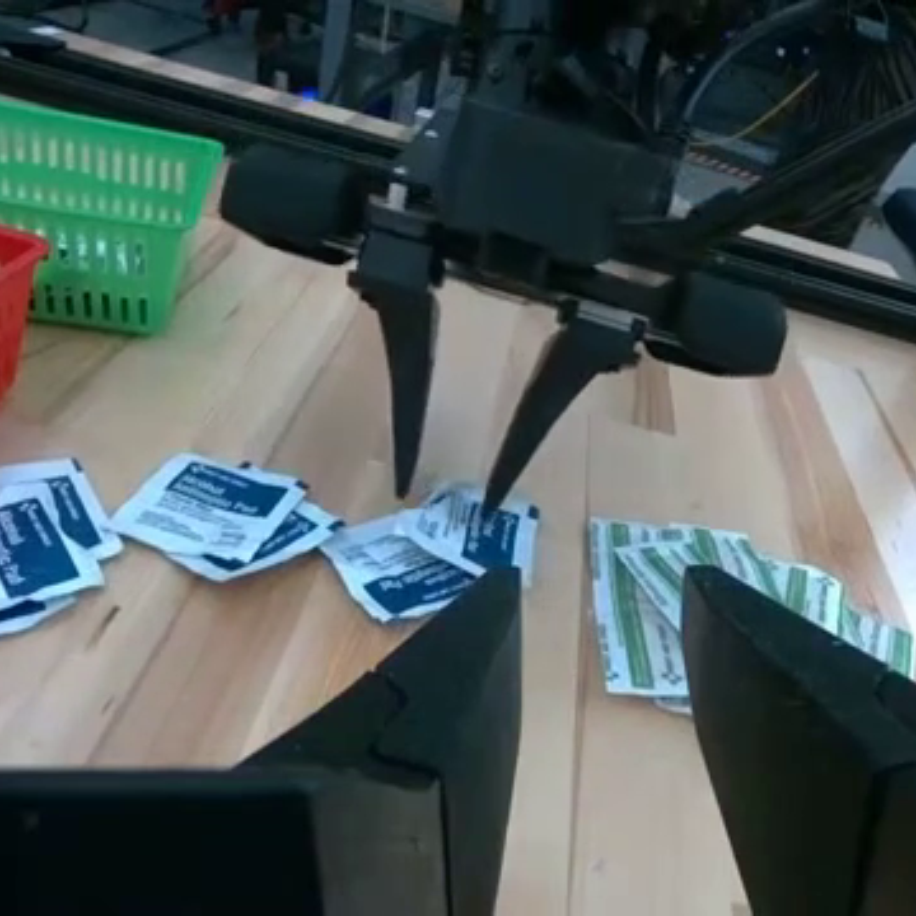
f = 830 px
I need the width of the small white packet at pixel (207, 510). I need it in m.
0.048 metres.
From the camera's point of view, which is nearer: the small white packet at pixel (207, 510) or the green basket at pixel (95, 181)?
The small white packet.
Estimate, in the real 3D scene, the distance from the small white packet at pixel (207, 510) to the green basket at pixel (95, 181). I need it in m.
0.217 metres.
